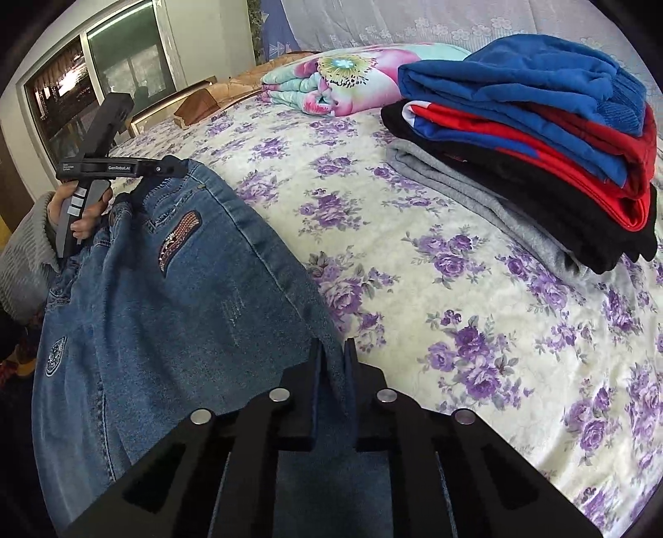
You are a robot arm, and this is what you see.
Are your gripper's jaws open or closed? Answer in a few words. Slightly open
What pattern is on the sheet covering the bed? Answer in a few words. Purple flowers on white
Depth reading at the blue denim pants @ (174,298), in cm? Roughly 16.4 centimeters
hey which is further back, the bed @ (435,290) or pixel (330,209) Pixel (330,209)
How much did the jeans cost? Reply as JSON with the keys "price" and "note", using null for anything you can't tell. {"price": null, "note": "The photo doesn't show what the jeans cost."}
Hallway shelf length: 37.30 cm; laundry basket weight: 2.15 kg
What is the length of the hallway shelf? The hallway shelf is 37.30 cm long.
